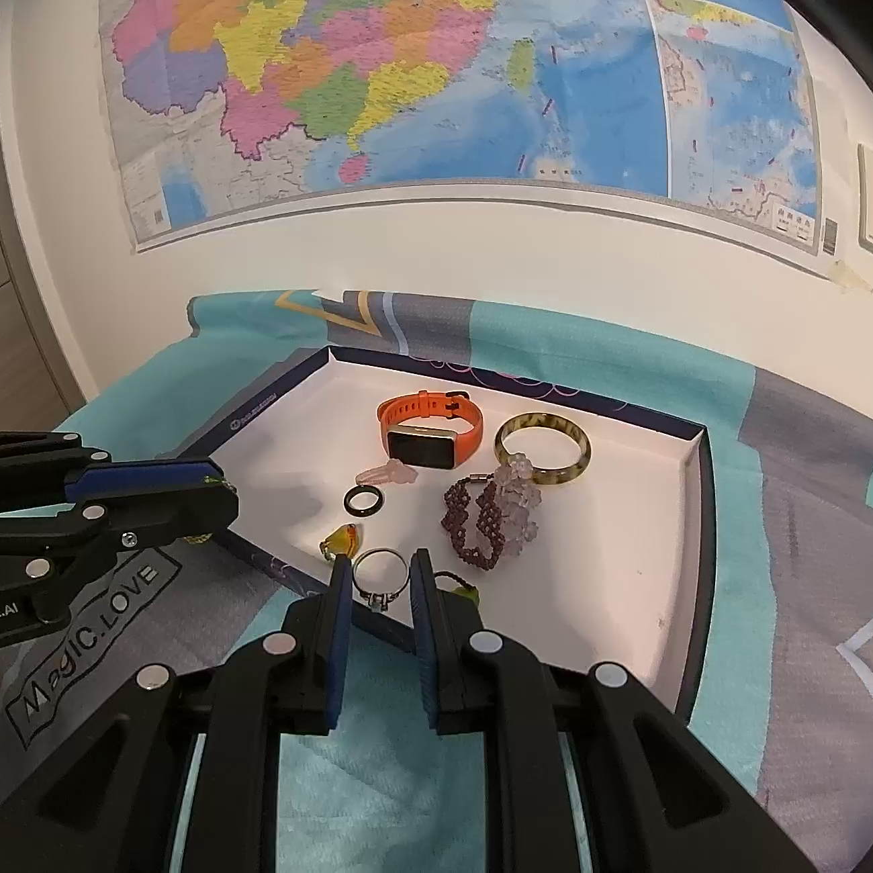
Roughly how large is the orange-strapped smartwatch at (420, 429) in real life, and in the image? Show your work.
True size ~ 6.1 cm
Endpoints: (381, 429), (482, 430)
Size in the image = sqrt((482 - 381)**2 + (430 - 429)**2) = 101 px
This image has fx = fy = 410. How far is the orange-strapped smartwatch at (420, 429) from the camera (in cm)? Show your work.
Depth = focal length * true size / size in the image = 410 * 6.1 / 101 = 24.8 cm
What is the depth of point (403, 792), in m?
0.119
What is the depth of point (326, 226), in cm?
37.7
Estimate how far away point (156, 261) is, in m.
0.572
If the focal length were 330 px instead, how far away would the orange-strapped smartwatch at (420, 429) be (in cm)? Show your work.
Depth = focal length * true size / size in the image = 330 * 6.1 / 101 = 19.9 cm
